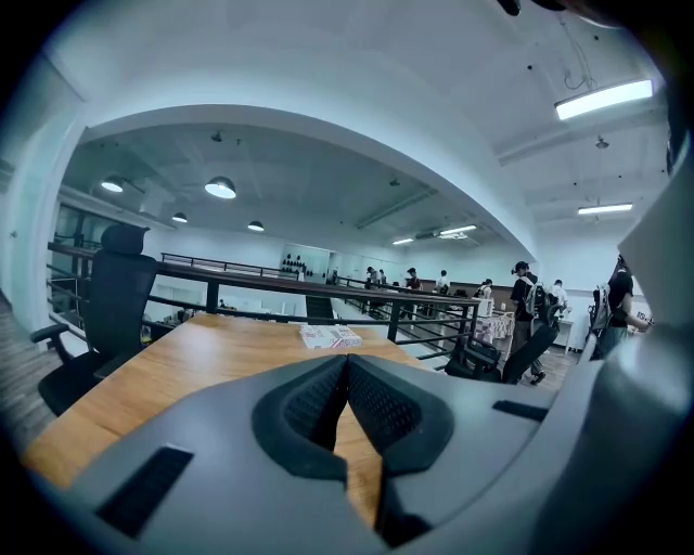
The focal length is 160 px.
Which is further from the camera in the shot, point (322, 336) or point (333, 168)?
point (333, 168)

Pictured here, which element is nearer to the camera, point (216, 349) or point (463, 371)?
point (216, 349)

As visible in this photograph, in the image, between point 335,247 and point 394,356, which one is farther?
point 335,247

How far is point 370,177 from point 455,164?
2.87 meters

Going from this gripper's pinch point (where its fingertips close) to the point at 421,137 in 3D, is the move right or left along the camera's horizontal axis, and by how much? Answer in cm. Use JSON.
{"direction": "right", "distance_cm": 87.1}

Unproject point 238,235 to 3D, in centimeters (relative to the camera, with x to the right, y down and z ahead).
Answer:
(-472.3, -177.0, 607.6)

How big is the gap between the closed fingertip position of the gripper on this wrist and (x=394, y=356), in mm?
670

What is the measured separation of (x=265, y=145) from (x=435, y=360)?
18.350 feet

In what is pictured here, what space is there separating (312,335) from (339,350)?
137 millimetres

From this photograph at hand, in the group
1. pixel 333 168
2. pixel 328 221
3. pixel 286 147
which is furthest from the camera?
pixel 328 221

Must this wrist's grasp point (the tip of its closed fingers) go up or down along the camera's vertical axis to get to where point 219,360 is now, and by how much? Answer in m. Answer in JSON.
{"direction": "down", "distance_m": 0.212}

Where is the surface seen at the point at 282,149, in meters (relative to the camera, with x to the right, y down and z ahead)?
(-1.647, -3.168, 3.268)

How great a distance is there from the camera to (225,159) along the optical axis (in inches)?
129.85

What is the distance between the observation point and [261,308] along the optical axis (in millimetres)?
5982

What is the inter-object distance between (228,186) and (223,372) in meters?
3.33

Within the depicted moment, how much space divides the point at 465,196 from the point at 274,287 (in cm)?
255.6

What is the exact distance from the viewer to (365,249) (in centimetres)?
729.6

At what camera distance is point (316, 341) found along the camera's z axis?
673 millimetres

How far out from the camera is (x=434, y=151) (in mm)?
1621

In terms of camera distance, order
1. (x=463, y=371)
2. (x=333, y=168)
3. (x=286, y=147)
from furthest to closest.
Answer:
(x=333, y=168)
(x=286, y=147)
(x=463, y=371)

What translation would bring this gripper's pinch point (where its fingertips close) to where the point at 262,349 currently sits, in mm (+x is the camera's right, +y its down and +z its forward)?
(-336, 222, 443)

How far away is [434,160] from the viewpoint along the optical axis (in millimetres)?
1596

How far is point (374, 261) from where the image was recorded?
735.5cm

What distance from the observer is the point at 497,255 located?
15.475 feet

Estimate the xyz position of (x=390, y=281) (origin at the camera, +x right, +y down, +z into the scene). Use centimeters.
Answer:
(185.4, 17.6, 718.8)

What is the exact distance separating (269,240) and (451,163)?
679.3 centimetres

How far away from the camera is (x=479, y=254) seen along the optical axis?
5186mm
